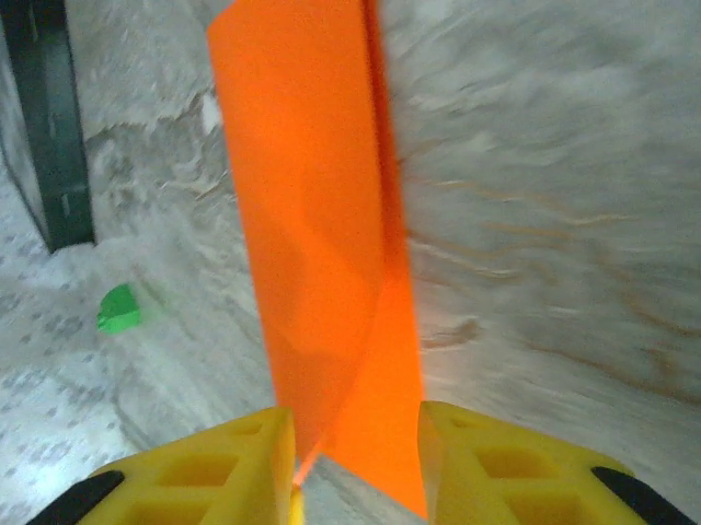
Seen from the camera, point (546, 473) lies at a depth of 6.5 cm.
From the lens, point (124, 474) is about 6.5 cm away.
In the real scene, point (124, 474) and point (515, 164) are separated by 9.7 cm, point to point.
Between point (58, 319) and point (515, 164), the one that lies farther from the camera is point (58, 319).
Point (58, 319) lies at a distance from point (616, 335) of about 72.8 cm.
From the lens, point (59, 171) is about 38.3 cm away.
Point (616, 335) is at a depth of 9.3 cm.
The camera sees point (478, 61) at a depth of 9.9 cm.
